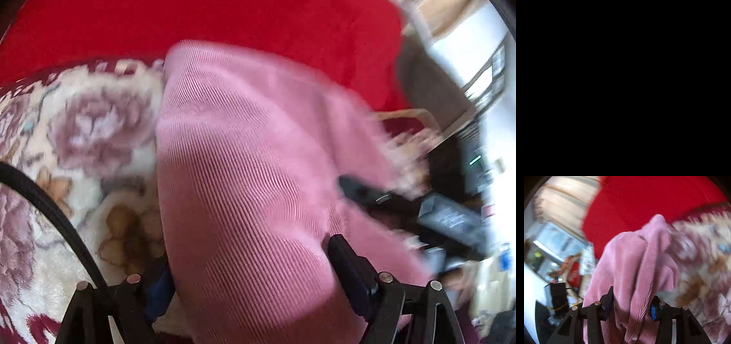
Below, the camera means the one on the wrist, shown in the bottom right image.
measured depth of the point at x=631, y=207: 33.6cm
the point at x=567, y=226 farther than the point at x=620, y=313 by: 85.0cm
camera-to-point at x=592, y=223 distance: 61.1cm
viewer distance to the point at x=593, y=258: 76.8cm
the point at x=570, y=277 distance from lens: 73.2cm
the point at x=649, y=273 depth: 8.8cm
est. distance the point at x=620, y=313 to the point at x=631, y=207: 45.4cm
